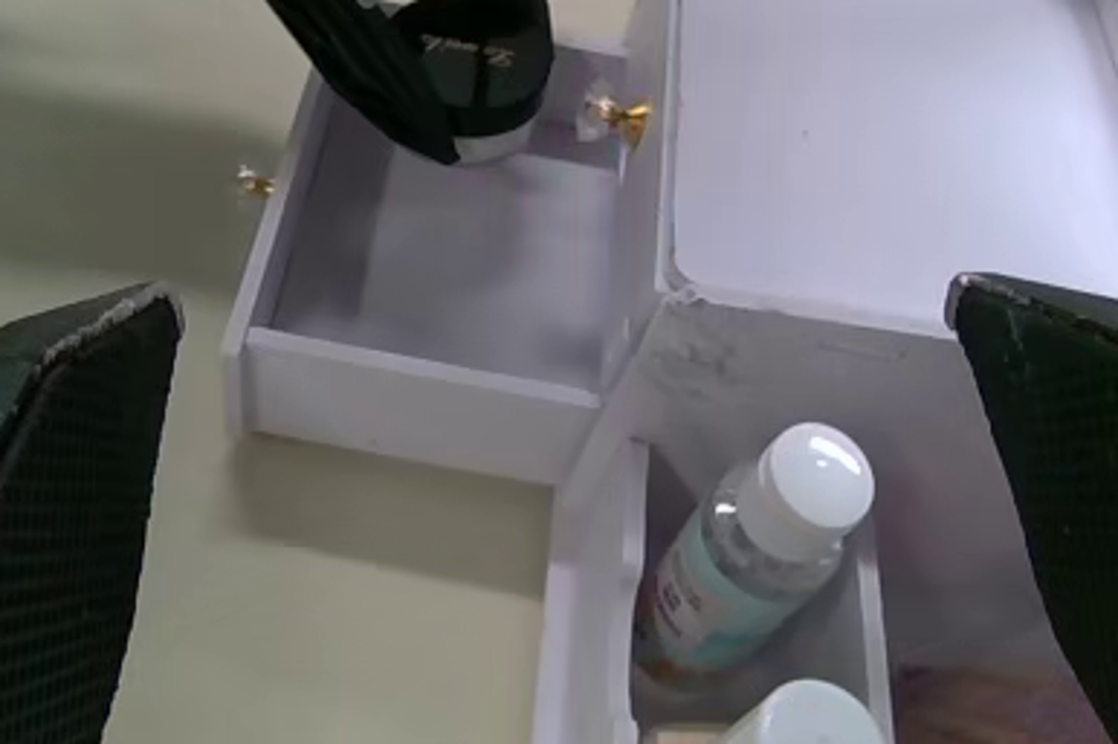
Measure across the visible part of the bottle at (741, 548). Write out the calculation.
True size ≈ 2.7 cm
Opposite edges: (701, 508), (799, 606)
Size in pixels = √((799 − 701)² + (606 − 508)²) = 139 px
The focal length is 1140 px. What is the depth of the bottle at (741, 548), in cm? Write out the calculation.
Distance = focal length × true size ÷ size in pixels = 1140 × 2.7 ÷ 139 = 22.1 cm
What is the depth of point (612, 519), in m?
0.271
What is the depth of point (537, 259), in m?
0.373
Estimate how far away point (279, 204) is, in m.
0.314
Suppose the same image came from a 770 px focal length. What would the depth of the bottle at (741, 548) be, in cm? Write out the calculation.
Distance = focal length × true size ÷ size in pixels = 770 × 2.7 ÷ 139 = 15.0 cm
